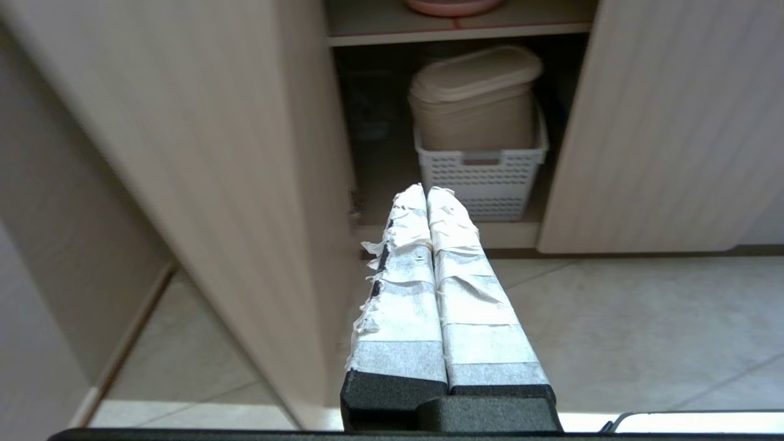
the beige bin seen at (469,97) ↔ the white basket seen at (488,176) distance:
17.7 centimeters.
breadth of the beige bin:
23.3 centimeters.
